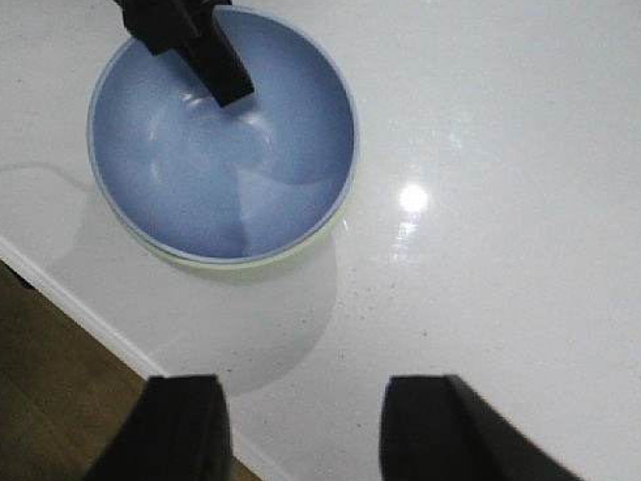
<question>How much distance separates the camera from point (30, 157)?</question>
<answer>0.407 metres</answer>
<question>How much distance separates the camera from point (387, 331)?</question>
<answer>0.352 metres</answer>
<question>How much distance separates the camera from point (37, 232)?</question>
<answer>0.382 metres</answer>
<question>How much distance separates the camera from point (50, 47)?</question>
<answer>0.451 metres</answer>
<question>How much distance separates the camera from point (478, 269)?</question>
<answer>0.370 metres</answer>
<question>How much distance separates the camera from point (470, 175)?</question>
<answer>0.401 metres</answer>
